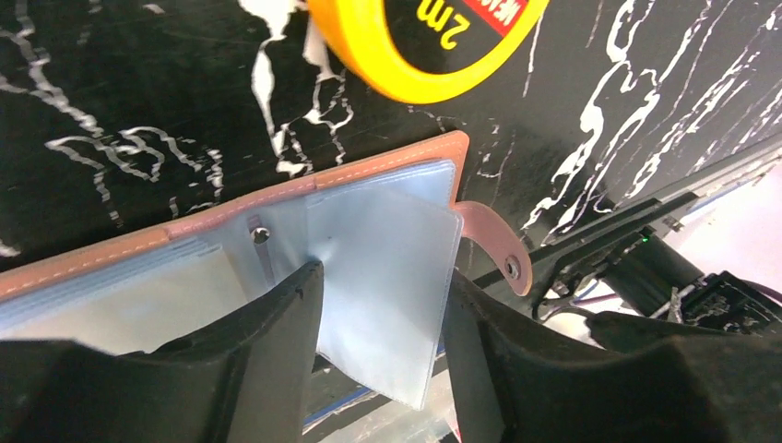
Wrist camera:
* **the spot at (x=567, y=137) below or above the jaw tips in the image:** above
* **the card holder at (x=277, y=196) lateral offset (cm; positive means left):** +3
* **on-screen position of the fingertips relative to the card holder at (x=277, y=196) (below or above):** below
